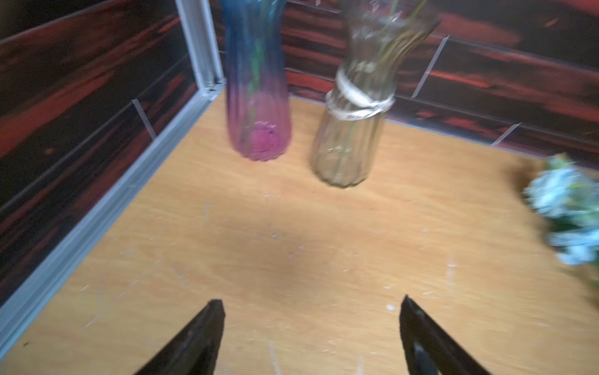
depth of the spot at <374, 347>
22.6 centimeters
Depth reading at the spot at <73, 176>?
28.3 centimeters
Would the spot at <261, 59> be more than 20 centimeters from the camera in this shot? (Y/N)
Y
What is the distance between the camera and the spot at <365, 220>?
31.4 centimeters
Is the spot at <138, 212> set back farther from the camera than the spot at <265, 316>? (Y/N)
Y
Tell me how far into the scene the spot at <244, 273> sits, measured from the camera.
25.1 centimeters
